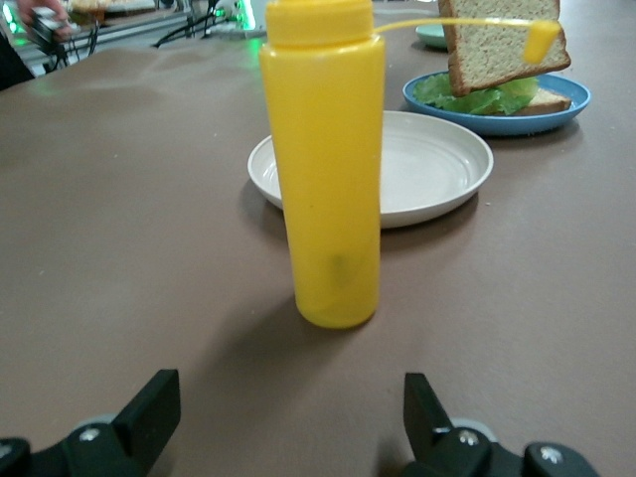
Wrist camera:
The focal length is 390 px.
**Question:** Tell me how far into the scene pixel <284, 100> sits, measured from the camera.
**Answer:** It's 137 millimetres away.

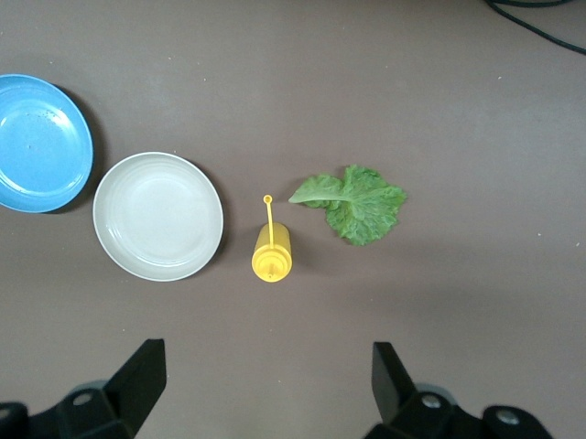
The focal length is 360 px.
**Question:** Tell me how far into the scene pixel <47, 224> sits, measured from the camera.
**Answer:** It's 560 millimetres away.

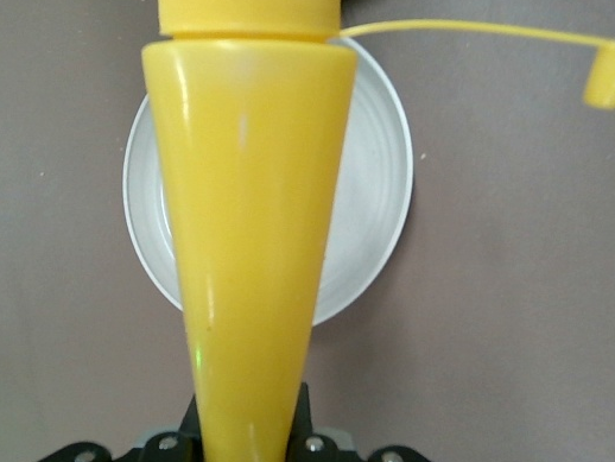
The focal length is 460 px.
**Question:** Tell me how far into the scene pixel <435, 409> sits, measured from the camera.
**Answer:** It's 262 millimetres away.

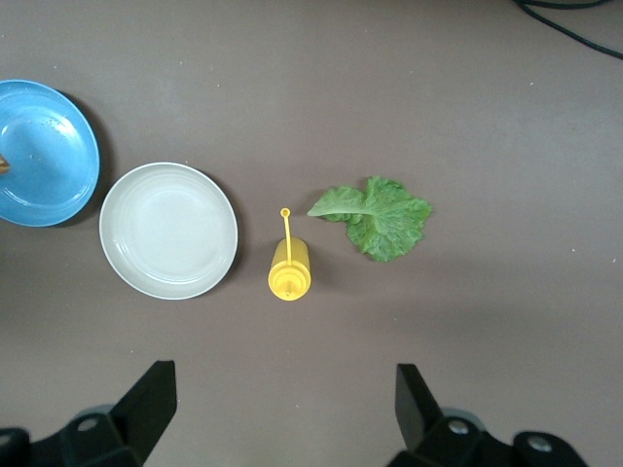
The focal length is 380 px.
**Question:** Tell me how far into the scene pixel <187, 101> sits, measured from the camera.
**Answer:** It's 523 millimetres away.

